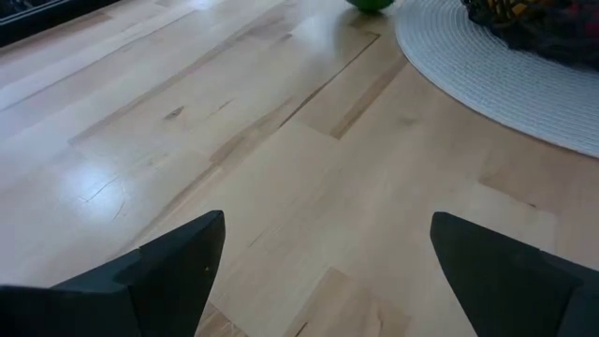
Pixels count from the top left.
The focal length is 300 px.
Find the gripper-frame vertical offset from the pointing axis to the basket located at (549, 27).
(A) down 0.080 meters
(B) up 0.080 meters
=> (B) up 0.080 meters
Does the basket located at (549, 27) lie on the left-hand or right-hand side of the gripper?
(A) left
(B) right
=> (B) right
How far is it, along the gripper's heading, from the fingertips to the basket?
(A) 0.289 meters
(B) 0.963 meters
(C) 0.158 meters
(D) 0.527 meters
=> (C) 0.158 meters
